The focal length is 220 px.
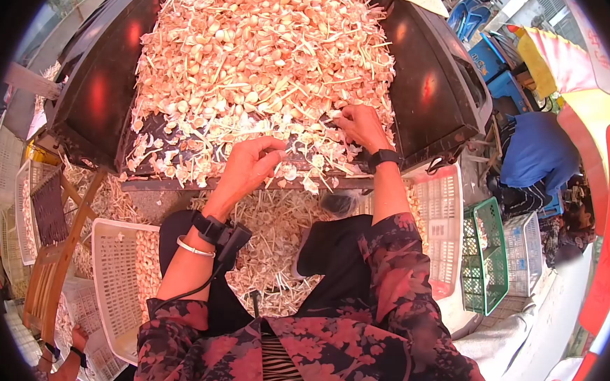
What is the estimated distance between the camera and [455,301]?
0.791 meters

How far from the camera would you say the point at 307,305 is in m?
0.388

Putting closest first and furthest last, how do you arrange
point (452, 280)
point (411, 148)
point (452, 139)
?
point (452, 139) → point (411, 148) → point (452, 280)

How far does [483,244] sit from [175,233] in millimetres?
1316

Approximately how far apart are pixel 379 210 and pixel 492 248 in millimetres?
1065

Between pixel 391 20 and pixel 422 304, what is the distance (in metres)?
0.612

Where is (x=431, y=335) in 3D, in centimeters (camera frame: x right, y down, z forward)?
(14.2, 16.3, 17.2)

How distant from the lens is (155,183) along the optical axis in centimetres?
34.5

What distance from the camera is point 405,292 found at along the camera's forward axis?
0.797ft

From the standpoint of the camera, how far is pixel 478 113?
0.245 m

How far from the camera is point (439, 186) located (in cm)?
70.2

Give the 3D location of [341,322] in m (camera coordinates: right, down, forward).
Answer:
(0.047, 0.174, 0.244)

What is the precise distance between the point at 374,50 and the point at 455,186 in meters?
0.519

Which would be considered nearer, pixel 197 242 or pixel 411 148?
pixel 197 242

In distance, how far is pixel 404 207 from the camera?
32.5 centimetres

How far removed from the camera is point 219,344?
8.56 inches

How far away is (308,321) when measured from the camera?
0.267 m

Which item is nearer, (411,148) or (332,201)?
(411,148)

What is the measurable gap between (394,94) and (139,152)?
0.570 m

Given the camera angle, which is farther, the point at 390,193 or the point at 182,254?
the point at 390,193

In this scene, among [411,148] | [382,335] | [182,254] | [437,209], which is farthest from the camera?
[437,209]

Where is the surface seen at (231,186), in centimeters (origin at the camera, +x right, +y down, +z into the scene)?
(-10.2, -0.5, 29.0)

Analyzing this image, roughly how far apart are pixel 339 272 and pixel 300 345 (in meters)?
0.180
